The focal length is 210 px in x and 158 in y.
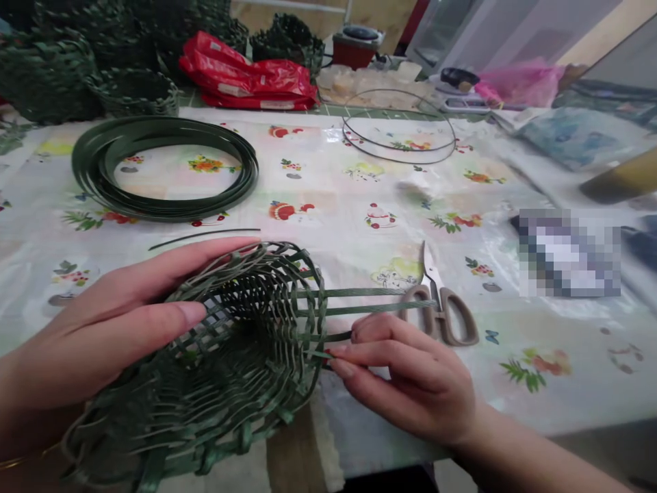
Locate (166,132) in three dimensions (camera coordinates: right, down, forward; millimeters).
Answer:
(-242, -227, 292)

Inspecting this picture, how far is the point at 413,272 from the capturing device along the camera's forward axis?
305 mm

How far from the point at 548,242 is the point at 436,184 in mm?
205

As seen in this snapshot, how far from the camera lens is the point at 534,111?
59.7cm

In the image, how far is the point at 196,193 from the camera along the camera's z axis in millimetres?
286

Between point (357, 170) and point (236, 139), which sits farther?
point (357, 170)

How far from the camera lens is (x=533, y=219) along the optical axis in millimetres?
384

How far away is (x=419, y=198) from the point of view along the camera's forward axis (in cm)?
38.9

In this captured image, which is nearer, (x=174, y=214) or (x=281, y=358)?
(x=281, y=358)

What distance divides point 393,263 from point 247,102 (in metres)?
0.497

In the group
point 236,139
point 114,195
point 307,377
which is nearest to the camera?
point 307,377

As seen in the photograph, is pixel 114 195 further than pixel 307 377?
Yes

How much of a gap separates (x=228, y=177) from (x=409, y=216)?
0.294m

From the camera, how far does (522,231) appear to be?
390mm

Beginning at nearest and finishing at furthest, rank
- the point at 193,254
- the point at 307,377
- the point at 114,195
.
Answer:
the point at 193,254 → the point at 307,377 → the point at 114,195

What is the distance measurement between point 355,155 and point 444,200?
0.193 m

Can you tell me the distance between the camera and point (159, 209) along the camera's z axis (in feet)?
0.833

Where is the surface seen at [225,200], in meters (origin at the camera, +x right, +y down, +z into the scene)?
(-0.142, -0.085, 0.280)

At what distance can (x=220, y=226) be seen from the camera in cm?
26.7

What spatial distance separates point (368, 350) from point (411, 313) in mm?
149

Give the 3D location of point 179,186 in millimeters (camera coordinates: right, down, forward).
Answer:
(-220, -117, 289)

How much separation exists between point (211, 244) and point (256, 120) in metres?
0.453

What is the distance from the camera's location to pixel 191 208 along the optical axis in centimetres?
26.4
